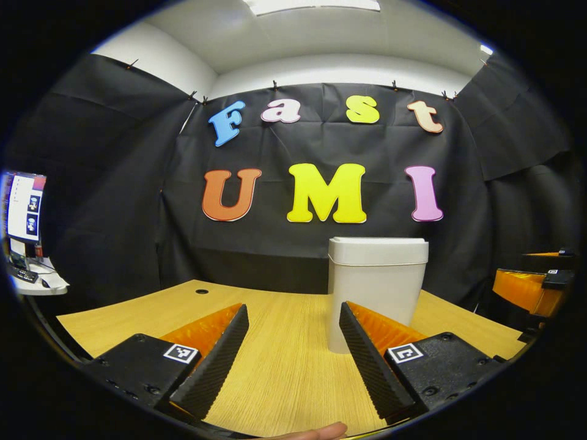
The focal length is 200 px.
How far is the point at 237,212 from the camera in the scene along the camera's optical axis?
0.820m

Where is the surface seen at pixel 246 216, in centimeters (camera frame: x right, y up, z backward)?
(-20.2, 1.7, -81.4)

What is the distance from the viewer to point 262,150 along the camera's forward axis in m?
0.889

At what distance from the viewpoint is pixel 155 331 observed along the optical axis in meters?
0.290

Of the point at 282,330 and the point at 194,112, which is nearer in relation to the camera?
the point at 282,330

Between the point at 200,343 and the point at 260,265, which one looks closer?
the point at 200,343

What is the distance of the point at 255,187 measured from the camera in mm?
843

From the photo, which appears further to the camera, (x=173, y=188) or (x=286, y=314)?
(x=173, y=188)

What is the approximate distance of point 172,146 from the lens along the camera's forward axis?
0.933 metres

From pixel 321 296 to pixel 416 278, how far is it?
46.1 cm

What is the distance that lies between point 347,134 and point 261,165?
455 mm

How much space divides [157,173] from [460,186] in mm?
1543

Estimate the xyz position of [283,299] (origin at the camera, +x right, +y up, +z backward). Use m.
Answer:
(-0.037, -0.318, -0.640)

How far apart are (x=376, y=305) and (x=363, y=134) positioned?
2.908 ft

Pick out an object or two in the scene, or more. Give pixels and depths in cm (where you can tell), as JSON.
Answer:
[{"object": "white garbage bin", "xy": [375, 287], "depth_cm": 28.1}, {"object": "wooden table", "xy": [276, 373]}, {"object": "monitor", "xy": [23, 206]}]

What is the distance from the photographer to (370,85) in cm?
89.2

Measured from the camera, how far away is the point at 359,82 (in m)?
0.922

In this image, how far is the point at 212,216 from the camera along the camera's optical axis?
0.824 m
